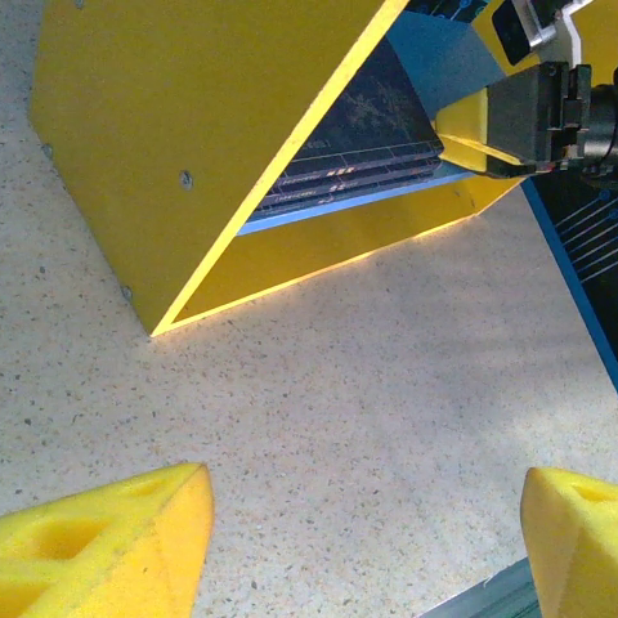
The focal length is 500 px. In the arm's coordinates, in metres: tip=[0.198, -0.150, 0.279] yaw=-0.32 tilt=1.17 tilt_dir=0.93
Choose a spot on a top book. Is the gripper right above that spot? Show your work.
Top book: at (377, 125)
Spot straight below the gripper: (81, 585)
Offset right in the picture ≈ 0.074 m
Offset up in the picture ≈ 0.267 m
Picture right, in the arm's axes = (cos(yaw), sin(yaw)) = (cos(-0.32), sin(-0.32)) = (0.949, -0.315)
Picture up, in the arm's axes = (-sin(yaw), cos(yaw)) = (0.315, 0.949)
Move = offset right · picture right + offset up · picture up = 0.074 · (0.949, -0.315) + 0.267 · (0.315, 0.949) = (0.154, 0.230) m
New position = tip + move = (0.198, -0.150) + (0.154, 0.230) = (0.352, 0.080) m
Length of the move = √(0.154² + 0.230²) = 0.277 m
Lined up (within 0.02 m)? 0.277 ≥ 0.02, so no
